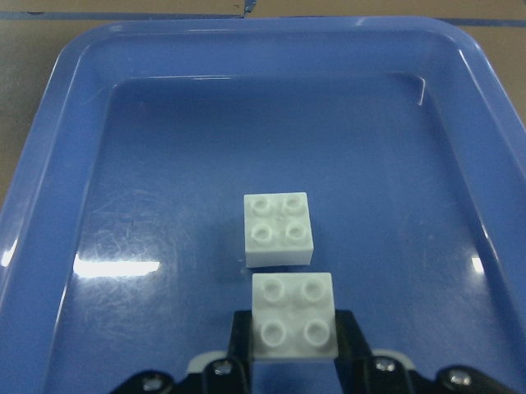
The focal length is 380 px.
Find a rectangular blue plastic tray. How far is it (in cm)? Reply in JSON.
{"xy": [382, 116], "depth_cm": 25.0}
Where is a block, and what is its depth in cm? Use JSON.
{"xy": [292, 304], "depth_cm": 14.8}
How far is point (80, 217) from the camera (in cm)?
20.8
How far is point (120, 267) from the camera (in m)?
0.193
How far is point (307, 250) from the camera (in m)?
0.179
